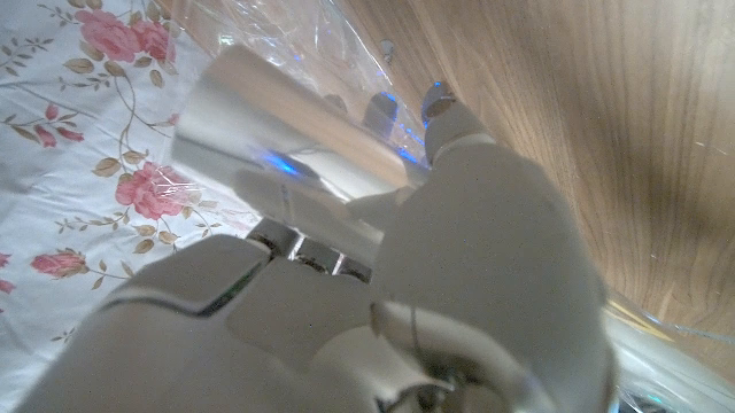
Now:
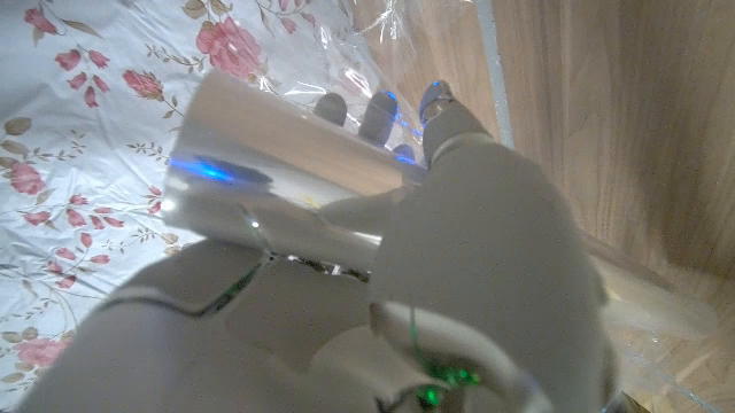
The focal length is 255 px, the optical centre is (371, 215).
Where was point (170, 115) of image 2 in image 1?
[100, 282]
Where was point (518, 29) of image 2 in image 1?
[421, 99]
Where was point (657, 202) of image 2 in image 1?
[580, 191]
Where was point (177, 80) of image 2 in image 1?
[101, 243]
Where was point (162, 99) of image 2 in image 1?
[87, 269]
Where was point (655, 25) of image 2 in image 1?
[521, 77]
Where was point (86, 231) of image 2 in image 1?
out of view
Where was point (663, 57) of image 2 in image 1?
[536, 95]
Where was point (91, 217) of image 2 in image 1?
out of view
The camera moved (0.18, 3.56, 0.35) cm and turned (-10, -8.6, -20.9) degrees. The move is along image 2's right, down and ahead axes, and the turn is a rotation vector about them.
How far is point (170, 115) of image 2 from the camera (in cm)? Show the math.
Match in image 1: (100, 282)
Lens distortion: small, but non-square pixels can throw off triangulation
Estimated depth ≈ 39.4 cm
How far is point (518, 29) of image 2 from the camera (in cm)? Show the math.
Match in image 1: (421, 99)
Lens distortion: small, but non-square pixels can throw off triangulation
Estimated depth ≈ 24.9 cm
